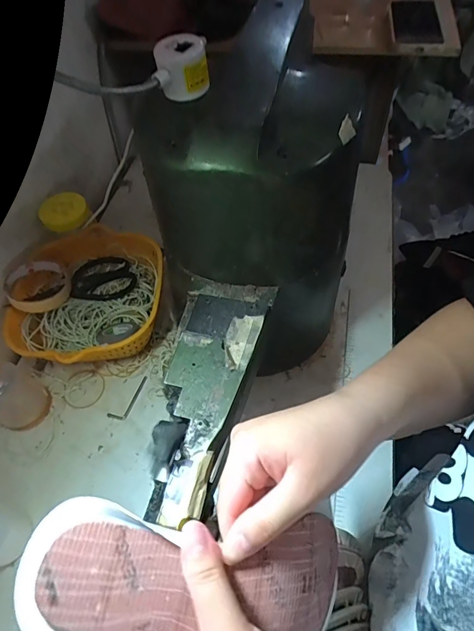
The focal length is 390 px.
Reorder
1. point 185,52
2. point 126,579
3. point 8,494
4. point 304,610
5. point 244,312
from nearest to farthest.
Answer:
1. point 126,579
2. point 304,610
3. point 185,52
4. point 244,312
5. point 8,494

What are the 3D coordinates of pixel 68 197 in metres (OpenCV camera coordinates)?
(-0.245, -0.172, 0.571)

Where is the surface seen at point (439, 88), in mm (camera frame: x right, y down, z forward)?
(876, -983, 1698)

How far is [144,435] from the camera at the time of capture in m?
0.492

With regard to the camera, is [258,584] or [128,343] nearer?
[258,584]

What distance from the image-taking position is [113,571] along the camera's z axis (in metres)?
0.215

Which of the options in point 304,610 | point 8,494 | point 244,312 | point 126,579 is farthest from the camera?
point 8,494

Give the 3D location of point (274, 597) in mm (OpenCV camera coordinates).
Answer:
(22, 168, 233)

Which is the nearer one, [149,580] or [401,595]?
[149,580]

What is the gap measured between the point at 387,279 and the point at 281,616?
48.9 cm

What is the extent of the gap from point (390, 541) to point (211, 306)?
0.267 metres

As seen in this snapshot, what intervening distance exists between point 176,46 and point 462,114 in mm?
1813

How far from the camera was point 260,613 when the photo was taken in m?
0.228

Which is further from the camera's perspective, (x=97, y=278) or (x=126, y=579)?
(x=97, y=278)

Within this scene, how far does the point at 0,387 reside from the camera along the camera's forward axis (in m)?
0.448

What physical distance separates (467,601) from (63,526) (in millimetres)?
235

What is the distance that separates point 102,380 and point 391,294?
438mm

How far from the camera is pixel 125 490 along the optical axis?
0.454 meters

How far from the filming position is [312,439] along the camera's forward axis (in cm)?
23.9

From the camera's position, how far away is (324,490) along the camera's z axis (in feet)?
0.759

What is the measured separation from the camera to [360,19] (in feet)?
2.029

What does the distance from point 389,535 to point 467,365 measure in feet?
0.561

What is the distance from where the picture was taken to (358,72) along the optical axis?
2.062ft
